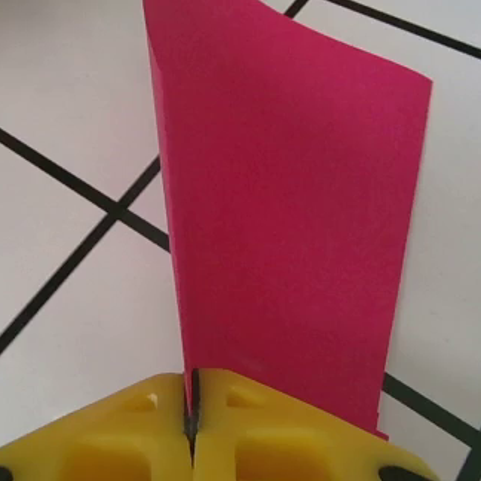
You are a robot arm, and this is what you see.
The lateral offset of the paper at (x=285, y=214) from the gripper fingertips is 0.024 m to the right.
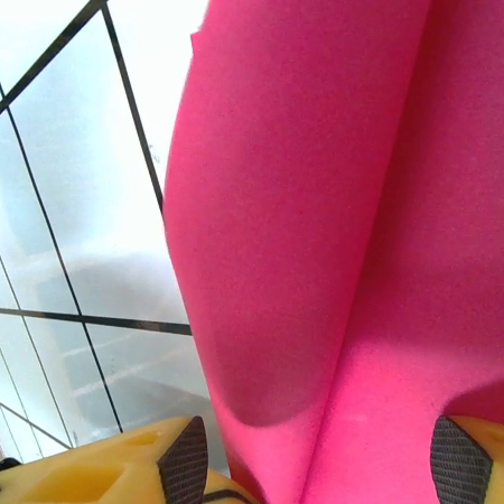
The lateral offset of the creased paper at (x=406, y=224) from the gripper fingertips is 0.015 m to the right.
